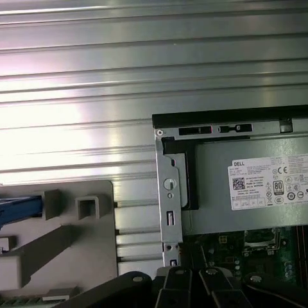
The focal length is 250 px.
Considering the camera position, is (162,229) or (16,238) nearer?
(162,229)

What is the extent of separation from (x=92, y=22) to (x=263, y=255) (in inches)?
16.69

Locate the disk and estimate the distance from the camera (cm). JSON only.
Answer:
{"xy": [3, 215], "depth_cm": 25.9}

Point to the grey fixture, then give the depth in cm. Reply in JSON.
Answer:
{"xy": [64, 256], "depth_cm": 36.7}

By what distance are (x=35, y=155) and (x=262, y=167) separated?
1.051 ft

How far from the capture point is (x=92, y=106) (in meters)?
0.386

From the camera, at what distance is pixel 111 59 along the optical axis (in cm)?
38.9

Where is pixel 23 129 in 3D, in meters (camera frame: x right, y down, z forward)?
(-0.192, -0.037, 0.389)

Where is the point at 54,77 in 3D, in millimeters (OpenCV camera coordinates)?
(-149, -115, 392)

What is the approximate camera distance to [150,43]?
0.387 metres

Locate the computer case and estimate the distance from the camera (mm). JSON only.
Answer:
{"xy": [256, 119], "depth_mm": 204}

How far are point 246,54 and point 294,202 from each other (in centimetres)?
25.8

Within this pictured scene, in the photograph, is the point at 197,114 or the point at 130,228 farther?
the point at 130,228

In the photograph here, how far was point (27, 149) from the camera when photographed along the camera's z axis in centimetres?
38.7

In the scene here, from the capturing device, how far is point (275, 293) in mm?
93

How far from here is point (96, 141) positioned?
0.382 m

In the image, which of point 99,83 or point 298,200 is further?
point 99,83

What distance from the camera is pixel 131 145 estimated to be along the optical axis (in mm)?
379

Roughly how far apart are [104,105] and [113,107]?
0.014m

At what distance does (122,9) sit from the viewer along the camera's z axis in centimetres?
39.3
